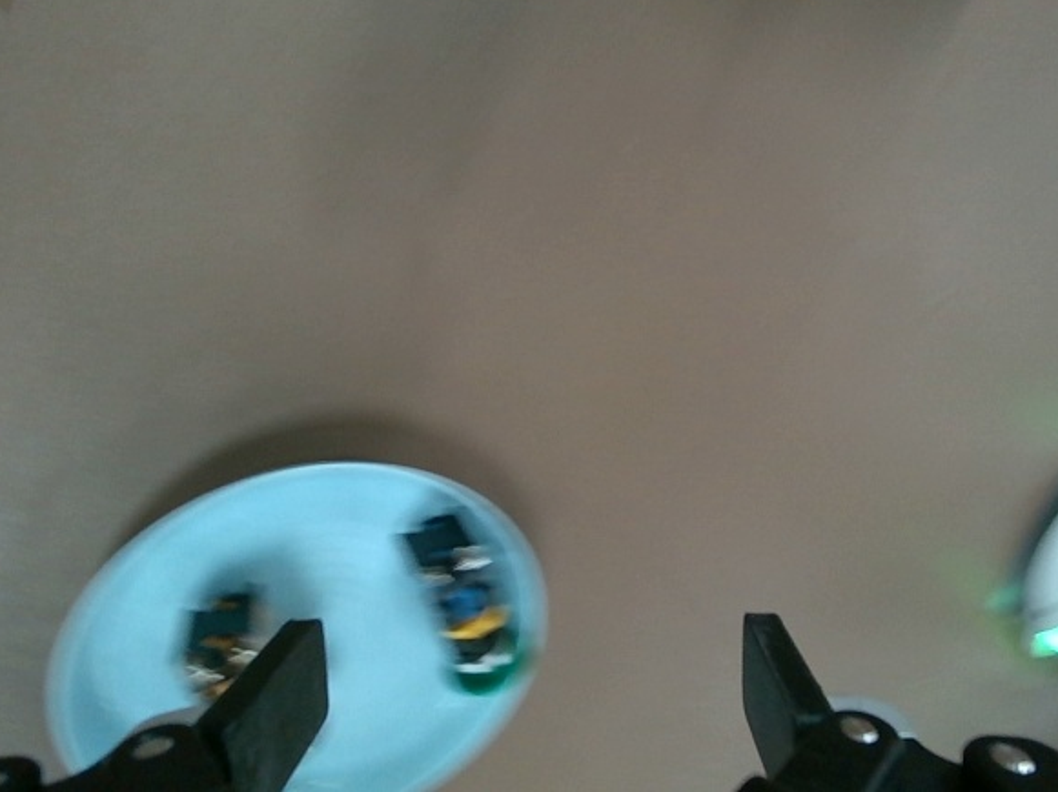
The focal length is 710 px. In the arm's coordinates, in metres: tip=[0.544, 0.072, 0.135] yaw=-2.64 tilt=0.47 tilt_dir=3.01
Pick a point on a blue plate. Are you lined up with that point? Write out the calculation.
Blue plate: at (308, 536)
Going straight down, the gripper lands at: (423, 400)
Offset right in the image: about -0.052 m
Offset up in the image: about -0.050 m
Image right, in the arm's axes = (cos(yaw), sin(yaw)) = (cos(-2.64), sin(-2.64)) = (-0.877, -0.481)
Image up, in the arm's axes = (-sin(yaw), cos(yaw)) = (0.481, -0.877)
Move = offset right * image right + offset up * image up = -0.052 * (-0.877, -0.481) + (-0.050) * (0.481, -0.877) = (0.022, 0.069) m
New position = tip + move = (0.544, 0.072) + (0.022, 0.069) = (0.566, 0.141) m
Length of the move = sqrt(0.022^2 + 0.069^2) = 0.072 m
Lined up (within 0.02 m)? 0.072 >= 0.02, so no
